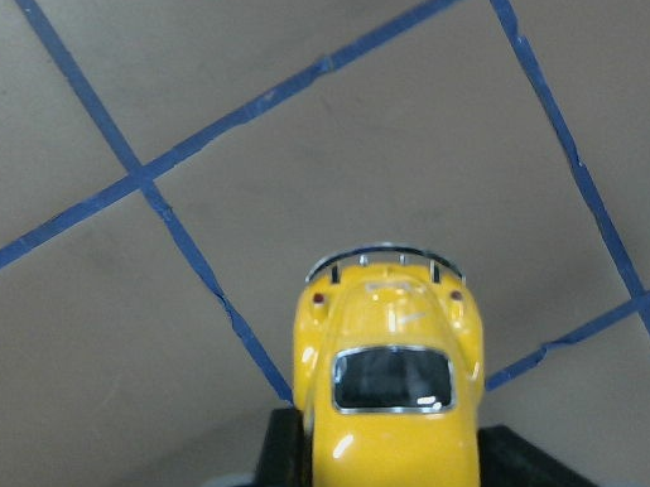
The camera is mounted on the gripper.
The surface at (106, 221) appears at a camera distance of 369 mm.
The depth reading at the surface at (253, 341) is 390 mm.
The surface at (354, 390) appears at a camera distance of 134 mm.
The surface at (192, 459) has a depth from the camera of 411 mm.
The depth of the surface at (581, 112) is 356 mm.
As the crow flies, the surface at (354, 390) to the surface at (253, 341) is 263 mm.
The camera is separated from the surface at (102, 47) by 344 mm.
